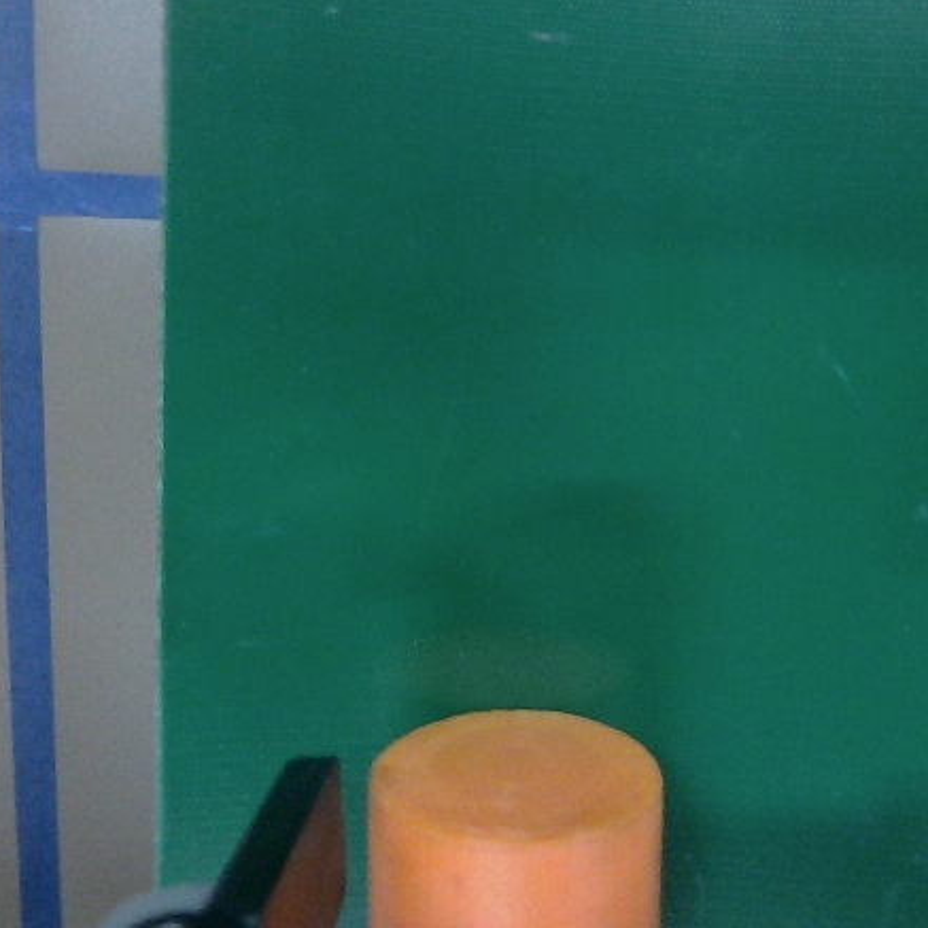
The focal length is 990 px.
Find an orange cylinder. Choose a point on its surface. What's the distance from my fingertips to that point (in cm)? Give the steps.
Where the fingertips would meet: at (635, 774), depth ≈ 16.0 cm
Orange cylinder: at (512, 820), depth ≈ 14.3 cm
Ahead = object depth − fingertip depth = 14.3 − 16.0 = -1.7 cm
Right of the fingertips ≈ -1.9 cm
Down from the fingertips ≈ 0.1 cm
Straight-line distance = √(ahead² + right² + down²) = √((-1.7)² + (-1.9)² + 0.1²) = 2.6 cm
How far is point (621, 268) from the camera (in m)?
0.163
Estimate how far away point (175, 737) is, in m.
0.168
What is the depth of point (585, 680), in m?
0.171
